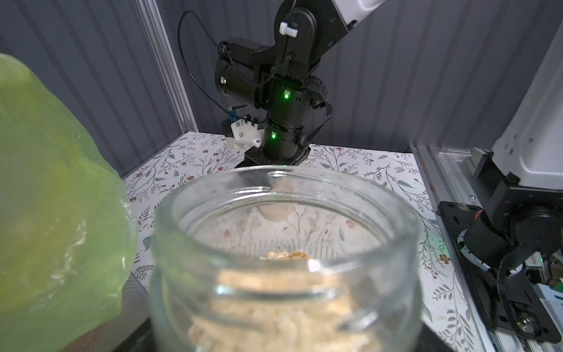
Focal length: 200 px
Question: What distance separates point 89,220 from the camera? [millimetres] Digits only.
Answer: 128

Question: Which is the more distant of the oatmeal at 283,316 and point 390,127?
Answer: point 390,127

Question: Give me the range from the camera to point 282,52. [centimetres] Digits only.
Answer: 19.2

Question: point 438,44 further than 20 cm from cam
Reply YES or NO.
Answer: YES

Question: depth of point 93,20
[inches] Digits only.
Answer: 17.3

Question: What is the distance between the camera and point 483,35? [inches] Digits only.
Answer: 15.3

